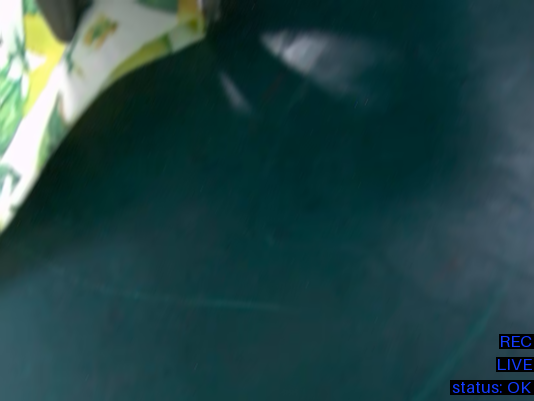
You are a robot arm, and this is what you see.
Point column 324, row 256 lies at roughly 79 millimetres from the camera.
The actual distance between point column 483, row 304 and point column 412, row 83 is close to 36 millimetres.
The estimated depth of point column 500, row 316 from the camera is 72 millimetres.
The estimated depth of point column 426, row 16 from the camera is 90 millimetres.
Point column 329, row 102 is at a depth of 88 millimetres.
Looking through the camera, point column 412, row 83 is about 86 millimetres away.
